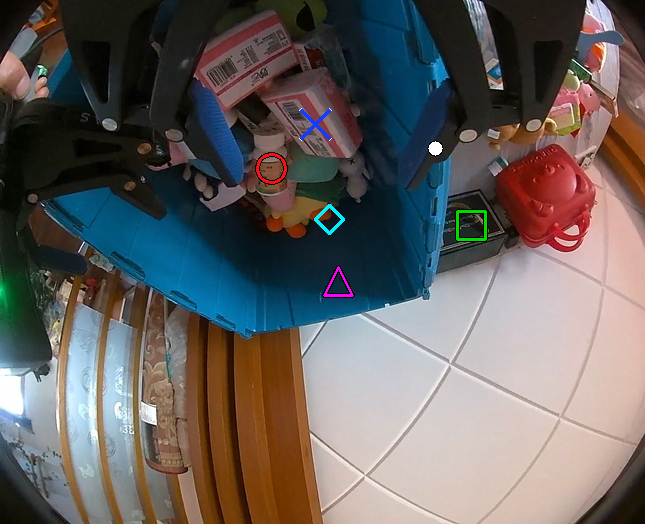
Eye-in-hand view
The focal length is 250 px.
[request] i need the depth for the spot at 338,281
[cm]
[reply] 51.5
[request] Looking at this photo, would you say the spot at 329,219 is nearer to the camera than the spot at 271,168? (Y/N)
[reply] N.
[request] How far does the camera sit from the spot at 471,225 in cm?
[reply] 57.0
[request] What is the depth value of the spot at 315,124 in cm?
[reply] 26.3
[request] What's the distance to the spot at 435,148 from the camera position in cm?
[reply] 8.4
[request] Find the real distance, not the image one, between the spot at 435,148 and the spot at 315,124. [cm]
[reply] 21.6
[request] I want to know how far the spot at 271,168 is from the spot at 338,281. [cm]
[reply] 27.4
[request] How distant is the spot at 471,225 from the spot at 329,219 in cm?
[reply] 37.5
